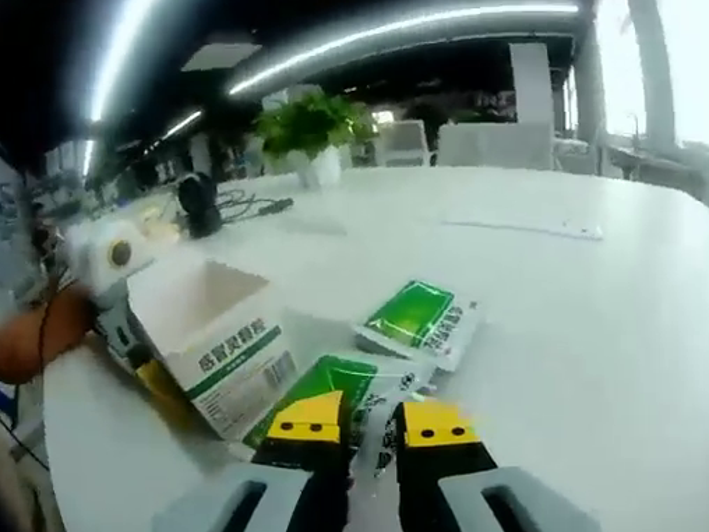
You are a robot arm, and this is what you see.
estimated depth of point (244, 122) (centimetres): 445.7
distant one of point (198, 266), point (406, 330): point (198, 266)
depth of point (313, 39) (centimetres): 306.3
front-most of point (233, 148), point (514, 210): point (514, 210)
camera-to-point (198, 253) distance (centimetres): 48.8
